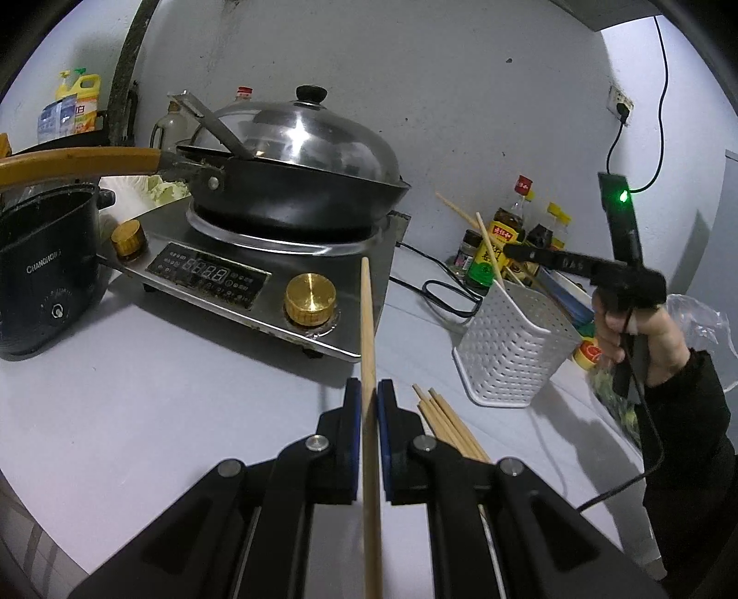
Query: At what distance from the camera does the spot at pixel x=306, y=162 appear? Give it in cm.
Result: 23.1cm
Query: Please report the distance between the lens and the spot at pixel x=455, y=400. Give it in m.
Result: 0.291m
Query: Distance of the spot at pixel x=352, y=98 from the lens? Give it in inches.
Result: 18.8in
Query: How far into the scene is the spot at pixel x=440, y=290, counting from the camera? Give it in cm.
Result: 51.4cm
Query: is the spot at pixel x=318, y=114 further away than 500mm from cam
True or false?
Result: false
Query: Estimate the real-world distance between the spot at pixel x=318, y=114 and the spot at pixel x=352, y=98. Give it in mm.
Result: 335mm
